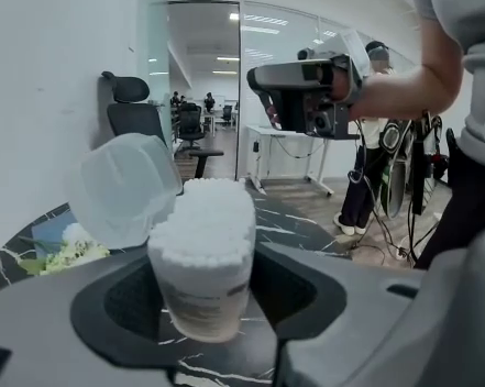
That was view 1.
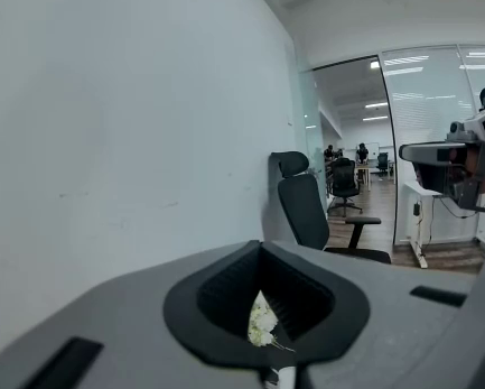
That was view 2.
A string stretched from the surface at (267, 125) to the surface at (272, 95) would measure 0.257 meters.
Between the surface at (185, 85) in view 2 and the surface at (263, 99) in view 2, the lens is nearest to the surface at (185, 85) in view 2.
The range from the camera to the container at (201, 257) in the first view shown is 0.059 meters.
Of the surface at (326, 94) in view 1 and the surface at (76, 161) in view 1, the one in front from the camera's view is the surface at (326, 94) in view 1.
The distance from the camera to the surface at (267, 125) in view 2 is 0.973 meters.
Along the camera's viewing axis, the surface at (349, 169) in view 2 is 3.057 meters out.
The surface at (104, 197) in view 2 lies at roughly 0.361 meters from the camera.
